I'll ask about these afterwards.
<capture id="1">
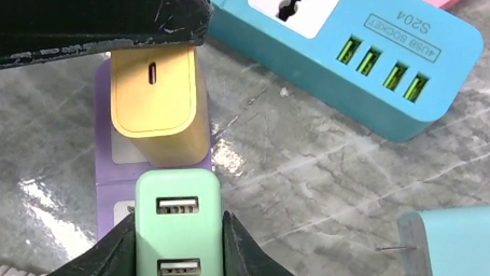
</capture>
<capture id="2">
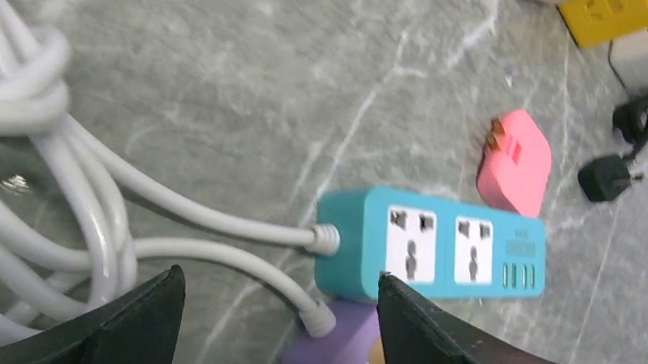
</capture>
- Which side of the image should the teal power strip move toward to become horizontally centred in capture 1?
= left
